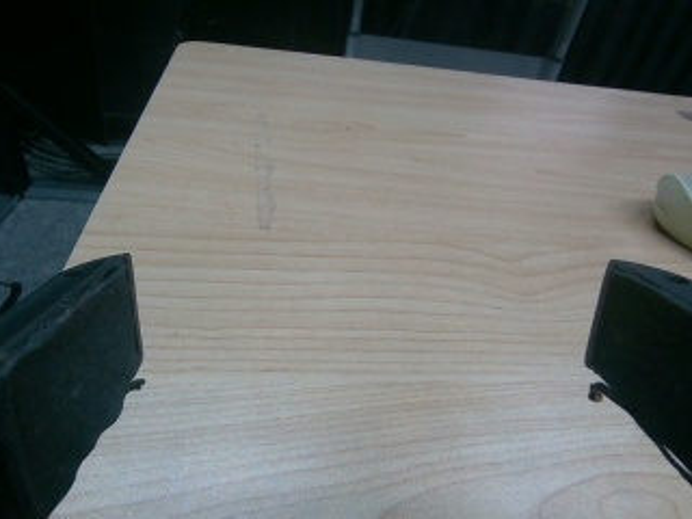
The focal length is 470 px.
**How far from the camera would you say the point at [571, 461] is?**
Around 150 millimeters.

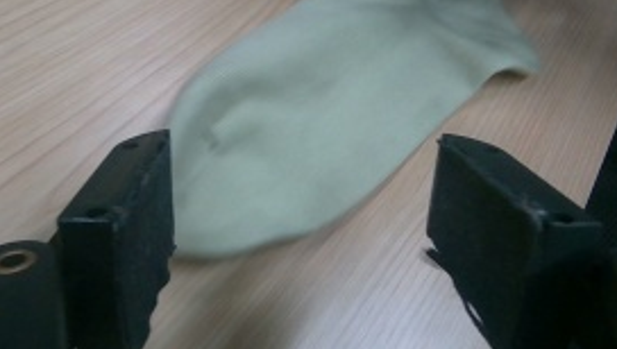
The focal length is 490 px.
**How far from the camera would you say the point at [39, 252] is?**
Around 66 millimeters.

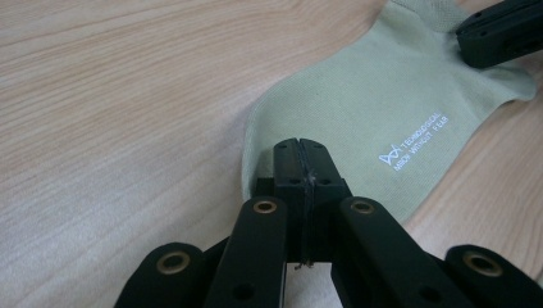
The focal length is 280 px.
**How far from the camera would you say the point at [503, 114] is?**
Around 152 millimeters.

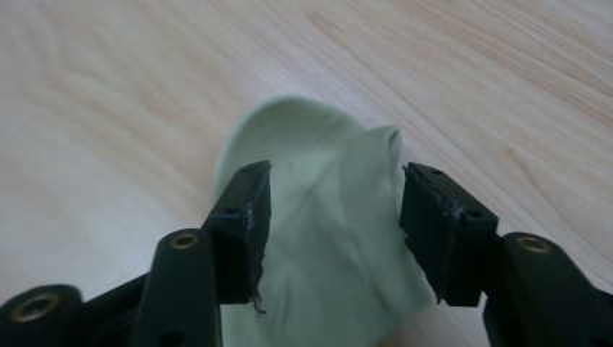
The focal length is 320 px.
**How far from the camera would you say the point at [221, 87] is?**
Around 151 millimeters.

